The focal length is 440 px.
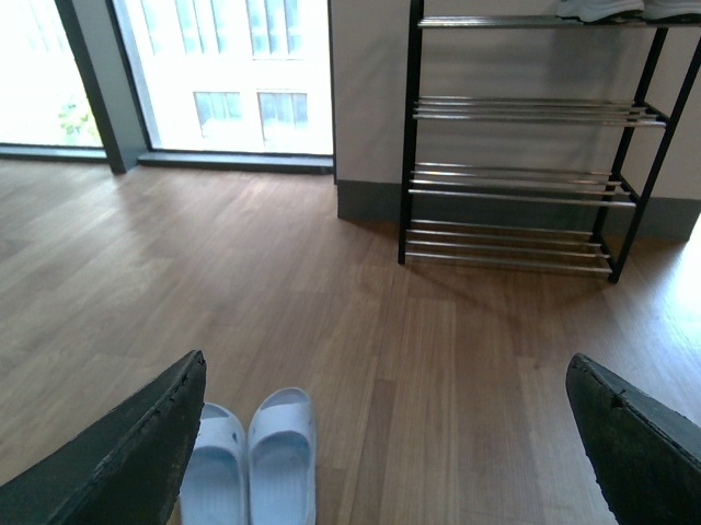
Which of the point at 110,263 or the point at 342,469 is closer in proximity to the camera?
the point at 342,469

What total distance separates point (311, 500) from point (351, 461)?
83 millimetres

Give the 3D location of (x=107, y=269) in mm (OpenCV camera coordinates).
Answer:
(-587, 5, 1049)

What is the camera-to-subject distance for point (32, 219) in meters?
1.271

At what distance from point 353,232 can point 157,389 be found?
113.4cm

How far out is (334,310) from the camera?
3.007 ft

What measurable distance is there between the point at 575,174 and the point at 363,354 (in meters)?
0.733

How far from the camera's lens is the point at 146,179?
1533 millimetres

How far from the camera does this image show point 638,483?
0.078 metres

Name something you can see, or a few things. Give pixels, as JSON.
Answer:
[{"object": "tiered shoe rack", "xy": [515, 172]}, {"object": "pale wall", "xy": [368, 97]}]

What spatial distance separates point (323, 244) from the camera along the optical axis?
115.3 cm

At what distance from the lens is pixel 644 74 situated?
93.5cm

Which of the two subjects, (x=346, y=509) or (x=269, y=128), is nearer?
(x=346, y=509)

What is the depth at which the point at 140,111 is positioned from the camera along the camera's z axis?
1710 mm

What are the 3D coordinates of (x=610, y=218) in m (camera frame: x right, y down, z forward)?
(0.702, -0.133, 1.168)

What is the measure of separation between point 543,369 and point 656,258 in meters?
0.597

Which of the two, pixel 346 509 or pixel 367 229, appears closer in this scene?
pixel 346 509

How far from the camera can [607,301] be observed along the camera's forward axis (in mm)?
947
